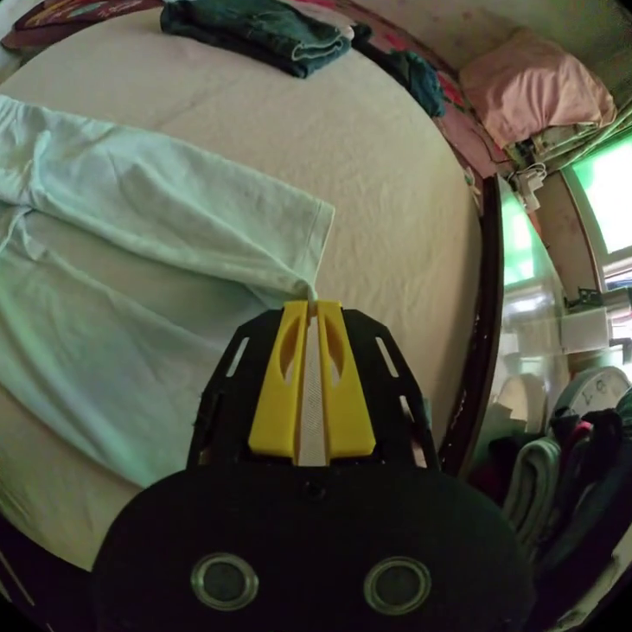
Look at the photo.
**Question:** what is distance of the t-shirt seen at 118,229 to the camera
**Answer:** 13.1 cm

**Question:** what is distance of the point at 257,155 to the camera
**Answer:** 18.8 cm

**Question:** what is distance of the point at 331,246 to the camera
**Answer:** 20.5 cm

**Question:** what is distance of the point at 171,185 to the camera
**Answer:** 15.1 cm

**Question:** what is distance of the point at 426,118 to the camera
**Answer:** 33.6 cm

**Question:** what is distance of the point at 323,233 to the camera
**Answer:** 20.3 cm

